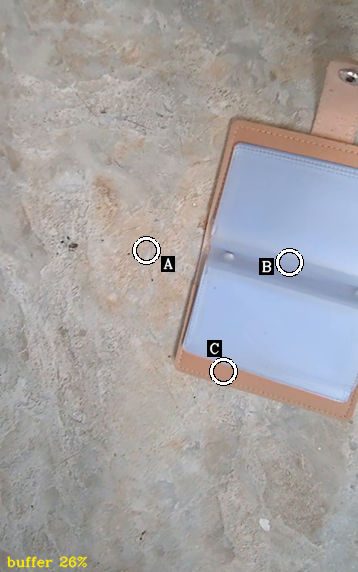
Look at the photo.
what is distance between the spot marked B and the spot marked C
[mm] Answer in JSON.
{"answer_mm": 84}
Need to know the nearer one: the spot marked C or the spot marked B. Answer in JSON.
{"answer": "spot marked B"}
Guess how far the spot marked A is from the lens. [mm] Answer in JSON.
{"answer_mm": 288}
